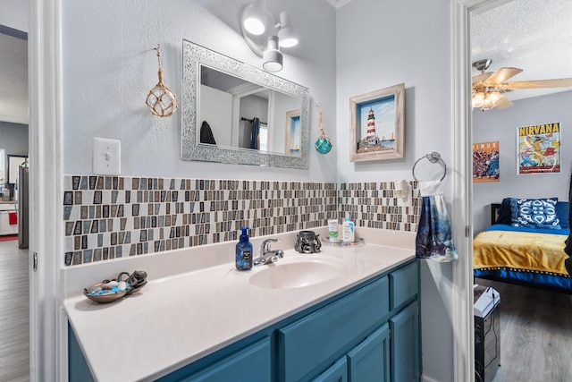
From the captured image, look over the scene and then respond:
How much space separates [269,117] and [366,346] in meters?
1.16

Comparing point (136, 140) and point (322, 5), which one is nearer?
point (136, 140)

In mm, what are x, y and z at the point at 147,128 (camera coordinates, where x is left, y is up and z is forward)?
(524, 237, 1046)

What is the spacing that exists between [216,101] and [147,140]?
37 centimetres

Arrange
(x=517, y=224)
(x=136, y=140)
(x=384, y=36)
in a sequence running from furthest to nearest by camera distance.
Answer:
(x=517, y=224)
(x=384, y=36)
(x=136, y=140)

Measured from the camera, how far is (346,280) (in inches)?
39.4

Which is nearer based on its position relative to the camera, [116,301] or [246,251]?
[116,301]

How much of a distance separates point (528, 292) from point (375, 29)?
3236 millimetres

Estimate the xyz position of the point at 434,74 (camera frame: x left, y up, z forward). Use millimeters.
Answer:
(-794, 620, 1472)

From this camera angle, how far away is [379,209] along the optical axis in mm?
1666

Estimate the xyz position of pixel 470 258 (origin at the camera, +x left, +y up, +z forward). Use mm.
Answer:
(-923, -335, 1379)

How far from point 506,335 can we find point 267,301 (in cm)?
234

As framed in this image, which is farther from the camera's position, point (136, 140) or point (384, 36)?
point (384, 36)

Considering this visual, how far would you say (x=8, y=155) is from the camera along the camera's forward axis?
20.4 ft

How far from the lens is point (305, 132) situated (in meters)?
1.68

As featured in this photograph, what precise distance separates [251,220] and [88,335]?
2.66ft

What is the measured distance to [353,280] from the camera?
3.30ft

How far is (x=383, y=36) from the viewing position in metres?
1.68

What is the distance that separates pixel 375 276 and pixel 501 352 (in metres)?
1.61

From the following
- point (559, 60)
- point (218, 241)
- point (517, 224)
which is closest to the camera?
point (218, 241)

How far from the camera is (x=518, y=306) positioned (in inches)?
104

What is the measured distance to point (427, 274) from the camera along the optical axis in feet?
4.90

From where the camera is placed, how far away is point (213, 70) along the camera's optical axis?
124 centimetres
